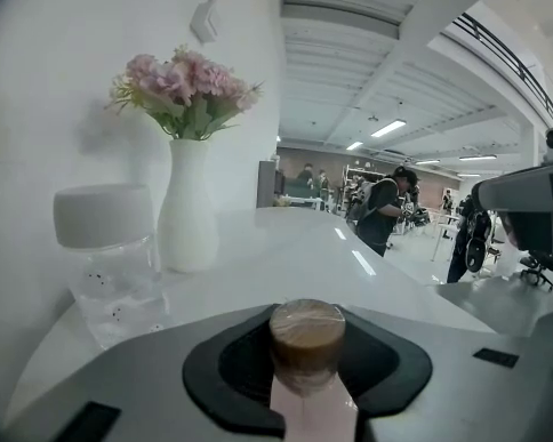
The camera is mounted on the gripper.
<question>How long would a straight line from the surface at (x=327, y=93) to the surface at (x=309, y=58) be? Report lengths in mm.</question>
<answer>1062 millimetres</answer>
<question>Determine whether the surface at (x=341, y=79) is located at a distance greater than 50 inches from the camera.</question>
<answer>Yes</answer>
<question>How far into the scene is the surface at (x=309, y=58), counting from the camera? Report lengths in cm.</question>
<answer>184.0 centimetres</answer>
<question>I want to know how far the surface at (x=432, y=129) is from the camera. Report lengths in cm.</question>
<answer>272.1 centimetres</answer>
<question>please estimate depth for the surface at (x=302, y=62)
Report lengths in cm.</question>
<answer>194.6 centimetres</answer>
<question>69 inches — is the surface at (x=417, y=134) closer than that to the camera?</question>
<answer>No</answer>
